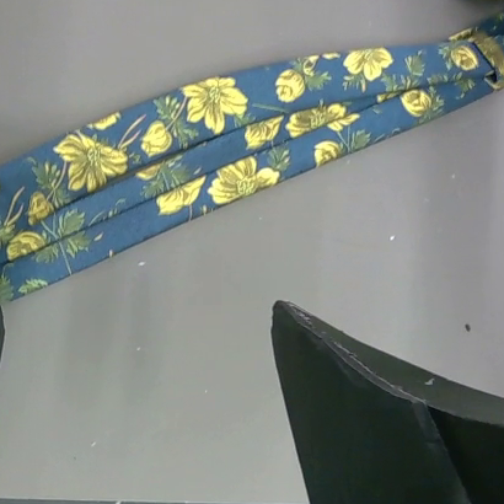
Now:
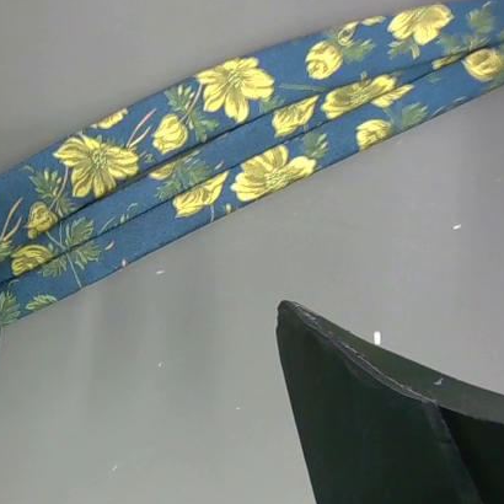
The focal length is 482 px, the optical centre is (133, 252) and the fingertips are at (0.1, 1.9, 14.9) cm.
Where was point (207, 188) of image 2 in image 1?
[186, 190]
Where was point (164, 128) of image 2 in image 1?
[152, 133]
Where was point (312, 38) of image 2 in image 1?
[281, 66]
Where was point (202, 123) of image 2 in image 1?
[184, 132]
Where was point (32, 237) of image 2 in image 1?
[31, 224]
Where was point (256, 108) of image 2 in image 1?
[231, 123]
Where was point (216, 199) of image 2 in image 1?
[195, 201]
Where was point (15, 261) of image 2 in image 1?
[10, 246]
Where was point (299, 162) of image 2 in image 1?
[266, 173]
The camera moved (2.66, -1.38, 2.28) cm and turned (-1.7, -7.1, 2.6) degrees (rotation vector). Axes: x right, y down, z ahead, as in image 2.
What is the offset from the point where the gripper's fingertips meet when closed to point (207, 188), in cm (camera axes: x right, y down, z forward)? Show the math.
Match in image 1: (186, 190)
Lens distortion: small
Without the rotation = (186, 190) rotated by (1.7, 7.1, -2.6) degrees = (245, 170)
Disparity in x = 245 - 207 = 38 px
Pixels from centre = 245 - 133 = 112 px
Depth = (focal length * move right - pixels from centre * move ahead) / disparity = (482 * 2.66 - 112 * 2.28) / 38 = (1282.12 - 255.36) / 38 = 1026.76 / 38 = 27.0 cm
Right of the camera = (x - centre x) * depth / focal length = (207 - 133) * 27.0 / 482 = 4.1 cm
Down from the camera = (y - centre y) * depth / focal length = (188 - 252) * 27.0 / 482 = -3.6 cm
Offset = (right, down, depth) - fingertips = (4.1, -3.6, 27.0) - (0.1, 1.9, 14.9) = (4.0, -5.5, 12.1) cm
Would closing now pinch that exact spot? no
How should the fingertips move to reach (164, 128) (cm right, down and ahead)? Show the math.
Match in image 1: (152, 133)
Lens distortion: small
Without the rotation = (152, 133) rotated by (1.7, 7.1, -2.6) degrees = (207, 114)
Disparity in x = 207 - 164 = 43 px
Pixels from centre = 207 - 133 = 74 px
Depth = (focal length * move right - pixels from centre * move ahead) / disparity = (482 * 2.66 - 74 * 2.28) / 43 = (1282.12 - 168.72) / 43 = 1113.4 / 43 = 25.9 cm
Right of the camera = (x - centre x) * depth / focal length = (164 - 133) * 25.9 / 482 = 1.7 cm
Down from the camera = (y - centre y) * depth / focal length = (128 - 252) * 25.9 / 482 = -6.7 cm
Offset = (right, down, depth) - fingertips = (1.7, -6.7, 25.9) - (0.1, 1.9, 14.9) = (1.6, -8.6, 11.0) cm
Would closing now pinch that exact spot? no
